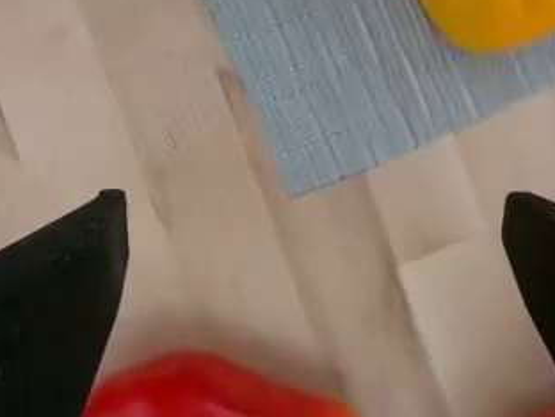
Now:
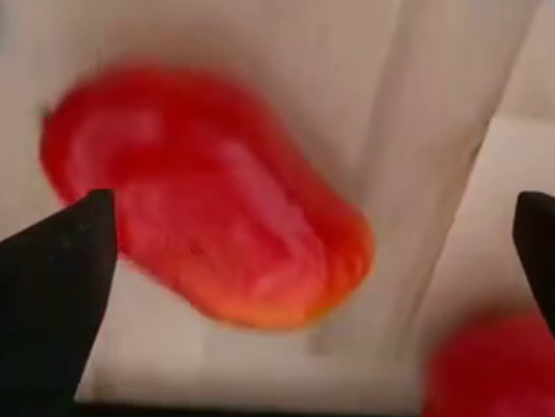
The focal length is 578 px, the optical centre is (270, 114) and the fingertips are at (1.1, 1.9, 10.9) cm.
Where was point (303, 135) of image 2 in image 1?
[268, 359]
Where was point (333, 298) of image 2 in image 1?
out of view
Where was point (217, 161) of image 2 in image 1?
out of view
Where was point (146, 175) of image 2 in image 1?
out of view
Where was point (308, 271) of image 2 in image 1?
out of view
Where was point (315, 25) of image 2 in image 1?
[226, 277]
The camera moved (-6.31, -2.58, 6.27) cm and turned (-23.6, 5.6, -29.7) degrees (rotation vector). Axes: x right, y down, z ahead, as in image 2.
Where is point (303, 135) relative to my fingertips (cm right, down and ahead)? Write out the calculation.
In image 1: (268, 359)
Lens distortion: small
Corrected for the turn = (268, 359) rotated by (23.6, -5.6, 29.7) degrees = (160, 74)
Parallax in x = 160 - 303 = -143 px
Pixels from centre = 160 - 270 = -110 px
Depth = (focal length × move right - pixels from centre × move ahead) / parallax = (578 × (-6.31) - (-110) × 6.27) / (-143) = (-3647.18 - (-689.7)) / (-143) = -2957.48 / (-143) = 20.7 cm
Right of the camera = (x - centre x) × depth / focal length = (303 - 270) × 20.7 / 578 = 1.2 cm
Down from the camera = (y - centre y) × depth / focal length = (135 - 114) × 20.7 / 578 = 0.8 cm
From the fingertips = (right, down, depth) - fingertips = (1.2, 0.8, 20.7) - (1.1, 1.9, 10.9) = (0.1, -1.1, 9.8) cm
If I closed now, would that point be between the fingertips? no
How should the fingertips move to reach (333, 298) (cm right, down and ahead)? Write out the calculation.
In image 1: out of view, so can't triangulate
Depth ≈ 18.4 cm
Right of the camera = (x - centre x) × depth / focal length = (333 - 270) × 18.4 / 578 = 2.0 cm
Down from the camera = (y - centre y) × depth / focal length = (298 - 114) × 18.4 / 578 = 5.9 cm
From the fingertips = (right, down, depth) - fingertips = (2.0, 5.9, 18.4) - (1.1, 1.9, 10.9) = (0.9, 4.0, 7.5) cm
If I closed now, would that point be between the fingertips? no
